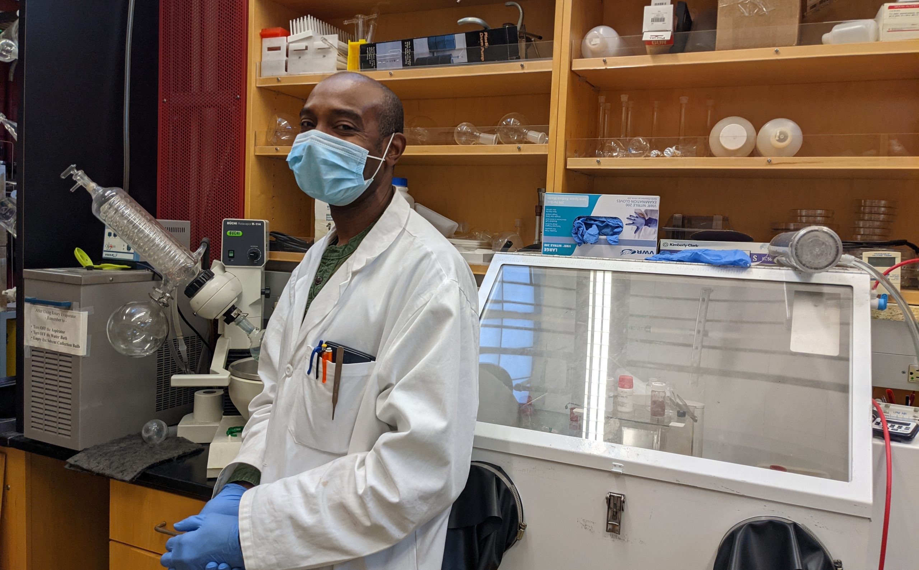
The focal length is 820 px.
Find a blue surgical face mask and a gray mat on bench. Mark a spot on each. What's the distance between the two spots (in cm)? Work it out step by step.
Blue surgical face mask: at (331, 166), depth ~ 134.9 cm
Gray mat on bench: at (130, 456), depth ~ 176.9 cm
Offset in the image plane ~ 75.5 cm
Depth offset = 176.9 - 134.9 = 42.0 cm
Distance = sqrt(offset in the image plane**2 + depth offset**2) = sqrt(75.5**2 + 42.0**2) = 86.4 cm
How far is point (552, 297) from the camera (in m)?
1.630
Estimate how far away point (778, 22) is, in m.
1.715
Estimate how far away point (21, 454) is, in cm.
190.0
